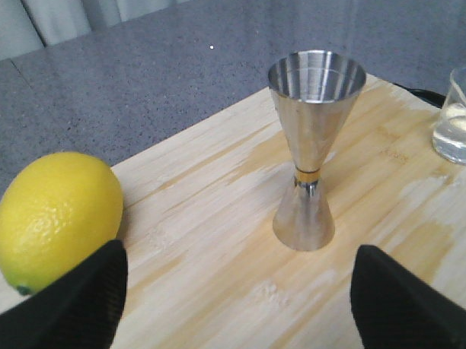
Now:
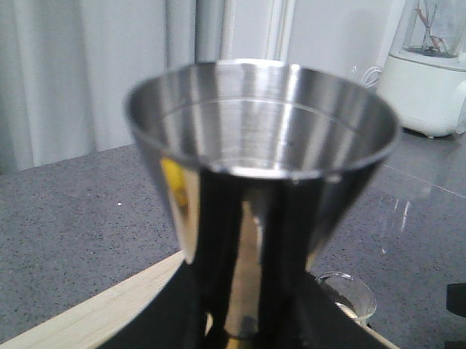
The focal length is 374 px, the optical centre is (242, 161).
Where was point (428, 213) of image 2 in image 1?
out of view
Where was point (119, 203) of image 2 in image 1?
[211, 46]
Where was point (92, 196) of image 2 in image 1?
[184, 42]
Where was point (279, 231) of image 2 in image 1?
on the gripper
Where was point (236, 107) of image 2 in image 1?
moved
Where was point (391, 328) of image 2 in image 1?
out of view
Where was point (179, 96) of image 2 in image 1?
moved
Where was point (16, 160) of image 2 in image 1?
[104, 16]
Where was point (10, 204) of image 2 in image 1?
[110, 54]
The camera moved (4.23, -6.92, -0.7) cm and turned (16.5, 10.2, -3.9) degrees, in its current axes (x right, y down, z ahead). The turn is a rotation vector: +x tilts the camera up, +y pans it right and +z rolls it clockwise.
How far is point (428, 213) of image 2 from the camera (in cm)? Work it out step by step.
In image 1: out of view, so can't triangulate
Depth by eye ≈ 57.6 cm
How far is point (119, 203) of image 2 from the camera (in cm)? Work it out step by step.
In image 1: (211, 46)
Lens distortion: small
Without the rotation = (211, 46) rotated by (-16.5, -10.2, 3.9) degrees = (149, 152)
Disparity in y = 152 − 203 = -51 px
Pixels from centre = 152 − 161 = -9 px
Depth = (focal length × move down − pixels from centre × move ahead) / disparity = (374 × (-6.92) − (-9) × (-0.7)) / (-51) = (-2588.08 − 6.3) / (-51) = -2594.38 / (-51) = 50.9 cm
